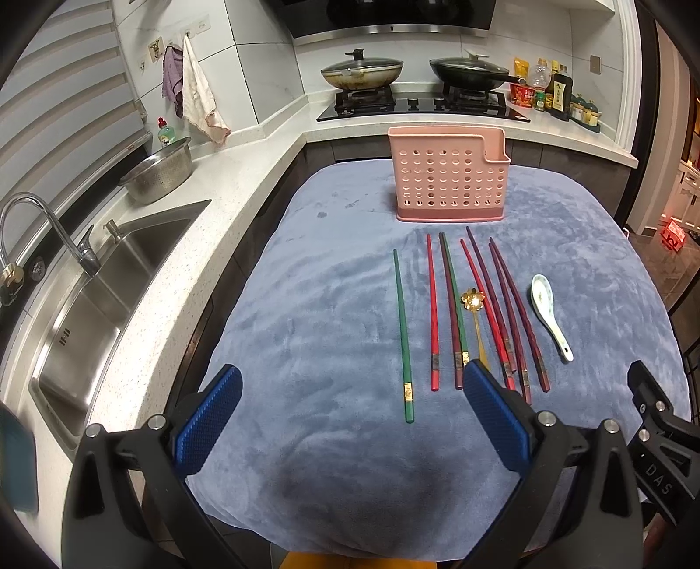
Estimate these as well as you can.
Prompt: Which one is closer up, the surface at <445, 200> or the surface at <541, 110>?
(a) the surface at <541, 110> (b) the surface at <445, 200>
Response: b

Prompt: For the log: distance between the surface at <562, 401> and the surface at <445, 200>?
(a) 45.3cm (b) 63.5cm (c) 23.0cm (d) 32.3cm
Response: d

Prompt: depth of the surface at <248, 239>
(a) 9.8cm (b) 16.8cm (c) 28.8cm (d) 49.4cm
Response: d

